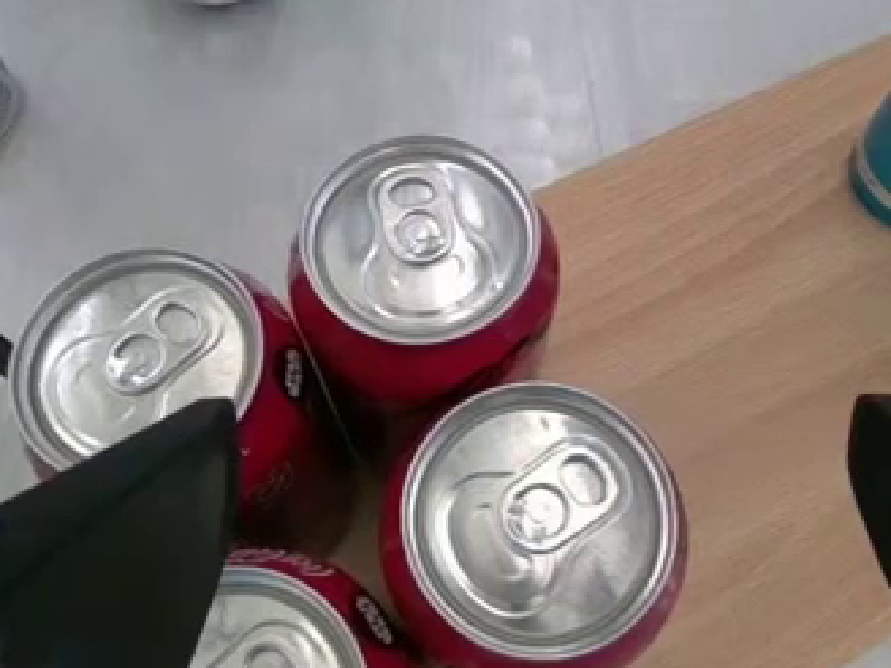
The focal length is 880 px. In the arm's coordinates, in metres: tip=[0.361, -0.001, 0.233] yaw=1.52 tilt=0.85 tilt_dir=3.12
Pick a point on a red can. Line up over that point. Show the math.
Red can: at (531, 506)
Spot straight below the gripper: (528, 574)
Error right in the image: about 0.001 m
Error up in the image: about 0.013 m
Image right, in the arm's axes = (cos(yaw), sin(yaw)) = (cos(1.52), sin(1.52)) = (0.051, 0.999)
Image up, in the arm's axes = (-sin(yaw), cos(yaw)) = (-0.999, 0.051)
Move = error right * image right + error up * image up = 0.001 * (0.051, 0.999) + 0.013 * (-0.999, 0.051) = (-0.013, 0.002) m
Target = tip + move = (0.361, -0.001) + (-0.013, 0.002) = (0.348, 0.001) m
Length of the move = sqrt((-0.013)^2 + 0.002^2) = 0.013 m
Lined up before moving (within 0.02 m)? 0.013 < 0.02, so yes
